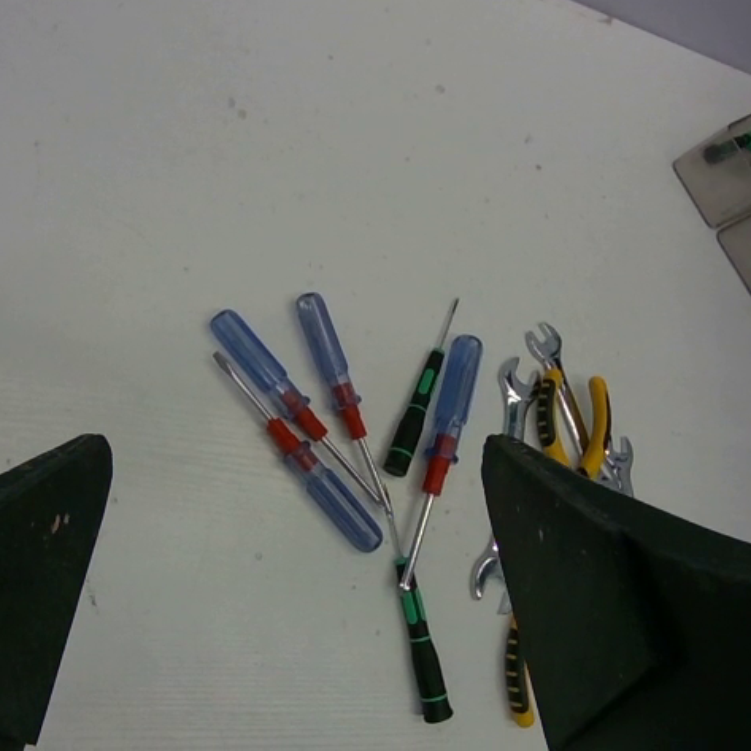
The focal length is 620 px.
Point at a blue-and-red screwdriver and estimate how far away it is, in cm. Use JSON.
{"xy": [467, 350], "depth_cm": 44.3}
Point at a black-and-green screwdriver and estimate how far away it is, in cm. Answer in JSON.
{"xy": [412, 426], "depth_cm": 41.5}
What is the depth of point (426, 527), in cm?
41.6
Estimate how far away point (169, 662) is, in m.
0.346
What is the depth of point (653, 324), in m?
0.527
